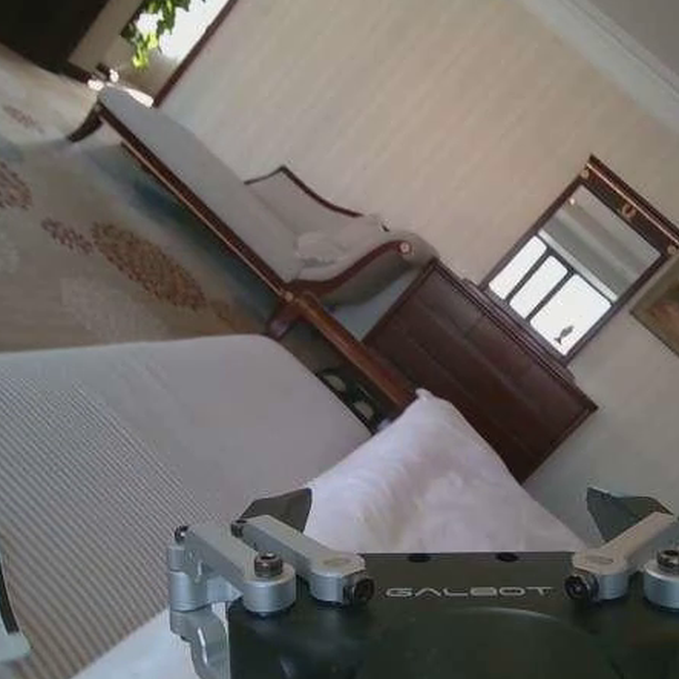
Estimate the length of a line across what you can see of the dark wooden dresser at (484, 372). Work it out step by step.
True size ~ 112.0 cm
Edges: (401, 297), (561, 441)
Apparent size = sqrt((561 - 401)**2 + (441 - 297)**2) = 215 px
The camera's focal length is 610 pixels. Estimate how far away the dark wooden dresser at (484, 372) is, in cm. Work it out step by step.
Distance = focal length * true size / apparent size = 610 * 112.0 / 215 = 317.8 cm
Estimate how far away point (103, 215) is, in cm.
275.1
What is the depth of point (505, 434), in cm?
316.9
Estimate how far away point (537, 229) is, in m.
3.48
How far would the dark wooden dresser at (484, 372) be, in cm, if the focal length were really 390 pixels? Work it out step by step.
Distance = focal length * true size / apparent size = 390 * 112.0 / 215 = 203.2 cm
